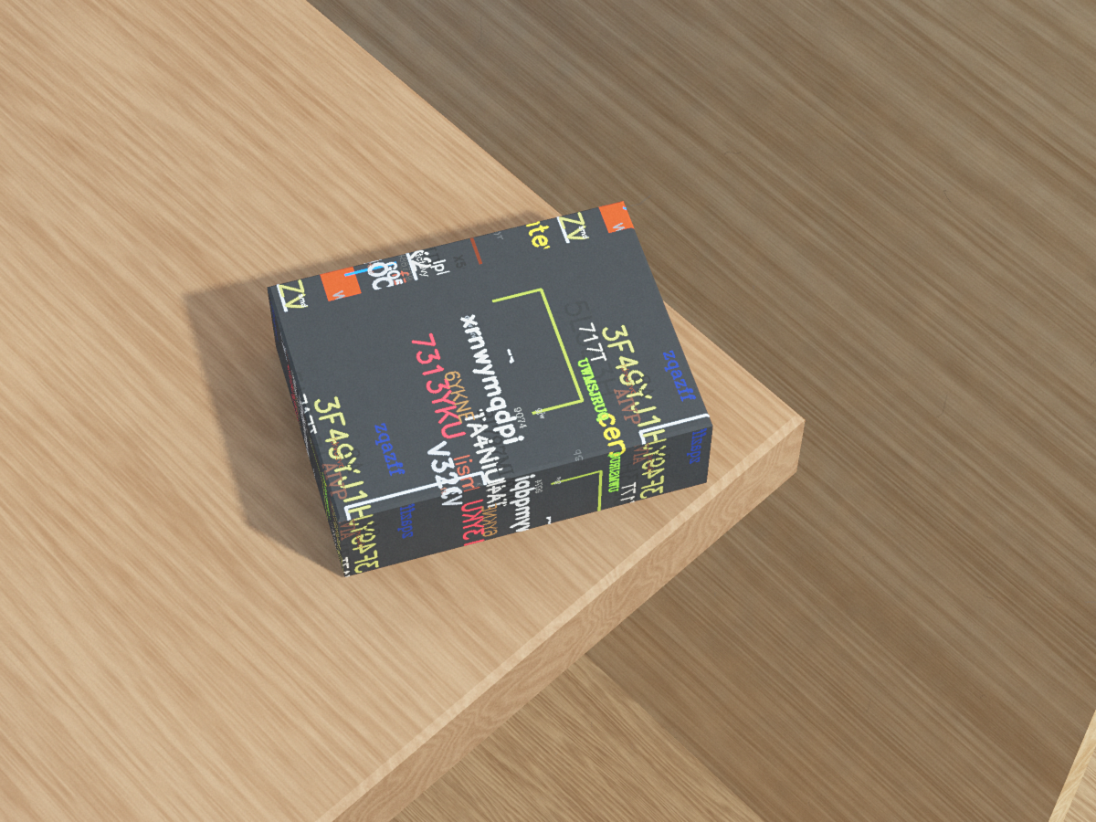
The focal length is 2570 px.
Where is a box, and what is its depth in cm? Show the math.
Pixel: (489, 387)
Edge pixels: (301, 433), (676, 335)
Span in the image = √((676 − 301)² + (433 − 335)²) = 388 px
True span ≈ 9.6 cm
Depth = focal length × true span ÷ span in the image = 2570 × 9.6 ÷ 388 = 63.6 cm
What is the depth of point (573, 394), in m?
0.635
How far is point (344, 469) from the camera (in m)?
0.623
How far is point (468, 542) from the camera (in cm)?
64.3
